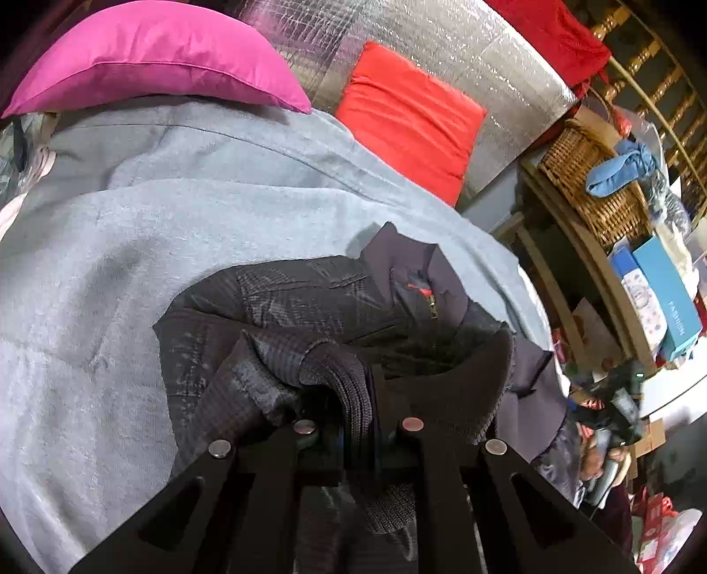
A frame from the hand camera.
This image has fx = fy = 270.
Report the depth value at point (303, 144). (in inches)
Point (303, 144) sits about 13.7 in away.
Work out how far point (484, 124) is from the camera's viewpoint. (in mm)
645 mm or so.
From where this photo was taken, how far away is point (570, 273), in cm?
Roughly 78.3 cm.
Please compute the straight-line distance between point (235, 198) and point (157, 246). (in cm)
I get 11.1 cm.
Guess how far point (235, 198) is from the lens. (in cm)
Somewhere near 27.9 cm.
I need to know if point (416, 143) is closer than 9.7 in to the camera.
No.
